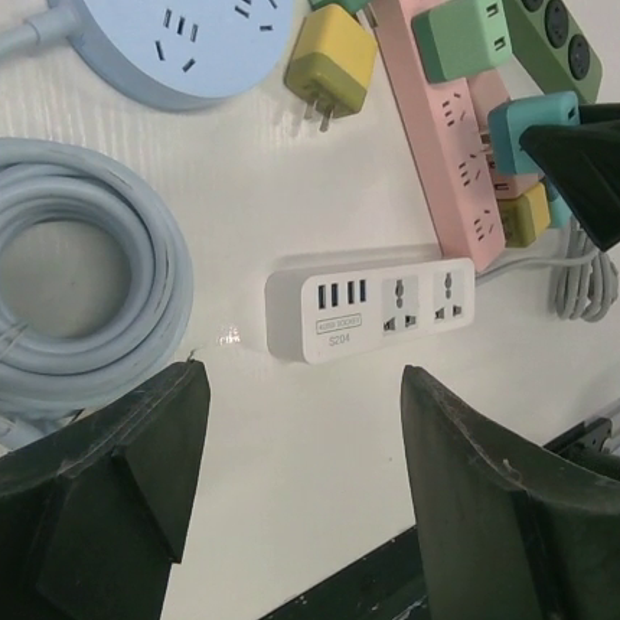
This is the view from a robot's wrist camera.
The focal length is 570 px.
If every pixel's x is replaced by image width minus x, does the round blue socket hub then sit to the right or left of the white power strip?
Answer: right
In a horizontally flipped copy of this photo, which side of the white power strip would the round blue socket hub be on: left or right?
Answer: right
A curtain is raised over the photo from its bottom edge. Which of the round blue socket hub or the white power strip gets covered first?
Answer: the white power strip
